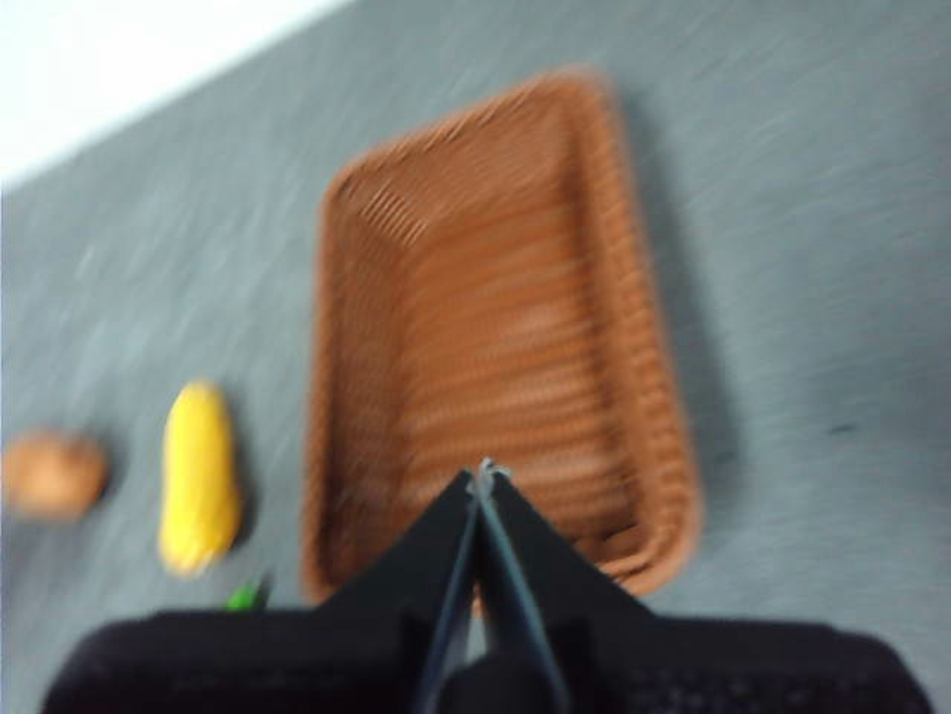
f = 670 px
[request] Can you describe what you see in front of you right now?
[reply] I see an empty, brownish-orange rectangular basket on a grey surface, with my dark gripper fingers in front of it. To the left of the basket are a long yellow object that looks like corn and a blurry orange-brown object, with a bit of something green near my gripper. The view is somewhat blurred, and there is a bright white area in the top left corner.
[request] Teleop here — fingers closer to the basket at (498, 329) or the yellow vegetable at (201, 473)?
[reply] basket
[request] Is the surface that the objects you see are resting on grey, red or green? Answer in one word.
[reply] Grey
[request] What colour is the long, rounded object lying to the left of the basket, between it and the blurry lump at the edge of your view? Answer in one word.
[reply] Yellow
